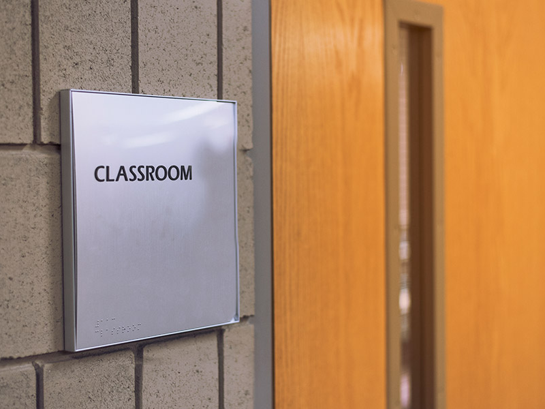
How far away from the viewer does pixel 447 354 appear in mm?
1592

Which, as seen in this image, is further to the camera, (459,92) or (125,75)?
(459,92)

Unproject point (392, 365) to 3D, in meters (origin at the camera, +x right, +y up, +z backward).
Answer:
(0.29, -0.39, -1.44)

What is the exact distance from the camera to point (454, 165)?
1.60 meters

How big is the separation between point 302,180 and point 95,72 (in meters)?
0.50

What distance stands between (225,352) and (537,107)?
1.33 meters

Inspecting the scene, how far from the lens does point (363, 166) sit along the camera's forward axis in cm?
137

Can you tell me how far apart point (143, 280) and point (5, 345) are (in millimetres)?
215

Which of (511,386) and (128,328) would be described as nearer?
(128,328)

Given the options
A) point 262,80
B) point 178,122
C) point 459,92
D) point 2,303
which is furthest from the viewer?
point 459,92

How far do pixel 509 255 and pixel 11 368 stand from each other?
1.44 meters

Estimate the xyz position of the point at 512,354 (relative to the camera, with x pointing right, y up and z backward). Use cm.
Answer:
(71, -44, -178)

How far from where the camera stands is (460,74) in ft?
5.29

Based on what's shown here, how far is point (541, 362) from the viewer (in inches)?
75.0

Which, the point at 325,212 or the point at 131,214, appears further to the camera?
the point at 325,212

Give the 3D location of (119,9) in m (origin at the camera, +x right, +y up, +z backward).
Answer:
(-0.23, 0.30, -0.90)

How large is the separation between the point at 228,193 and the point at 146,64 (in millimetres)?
253

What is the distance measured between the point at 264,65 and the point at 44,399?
27.3 inches

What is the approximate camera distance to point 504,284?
1757 millimetres

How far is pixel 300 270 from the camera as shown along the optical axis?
123 cm

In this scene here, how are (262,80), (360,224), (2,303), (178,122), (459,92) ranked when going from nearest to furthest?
(2,303), (178,122), (262,80), (360,224), (459,92)

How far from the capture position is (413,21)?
1.48 m

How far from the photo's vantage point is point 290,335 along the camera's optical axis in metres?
1.20
